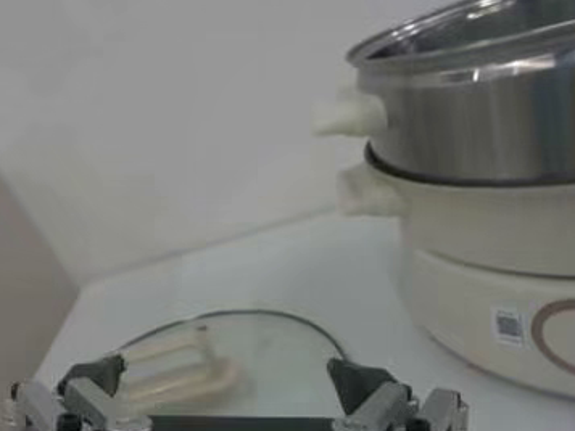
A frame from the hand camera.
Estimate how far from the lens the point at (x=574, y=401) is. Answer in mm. About 344 mm from the camera.
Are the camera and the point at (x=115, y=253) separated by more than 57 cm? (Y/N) Y
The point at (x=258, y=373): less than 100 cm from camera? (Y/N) Y
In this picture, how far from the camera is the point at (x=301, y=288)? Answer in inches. About 21.7 in.
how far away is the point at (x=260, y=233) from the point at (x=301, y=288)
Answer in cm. It comes to 16.8 cm.
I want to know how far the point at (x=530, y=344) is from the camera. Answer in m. Depth: 0.331 m.
